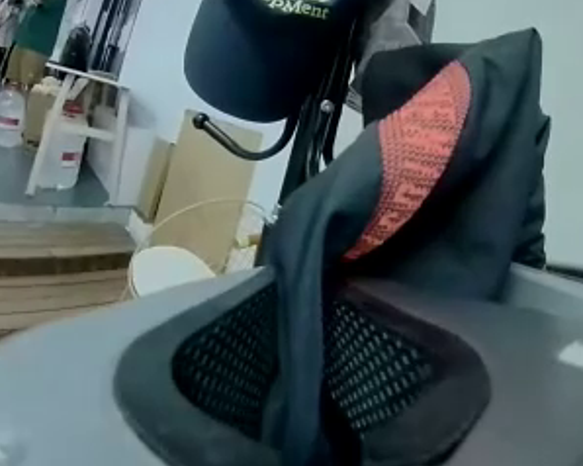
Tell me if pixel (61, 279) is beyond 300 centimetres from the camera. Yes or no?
no

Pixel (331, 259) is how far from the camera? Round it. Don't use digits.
ten centimetres

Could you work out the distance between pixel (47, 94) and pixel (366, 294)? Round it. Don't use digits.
two hundred eighty-seven centimetres

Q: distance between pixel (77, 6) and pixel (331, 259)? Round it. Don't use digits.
six hundred fifty-eight centimetres

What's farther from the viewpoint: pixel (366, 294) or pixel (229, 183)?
pixel (229, 183)

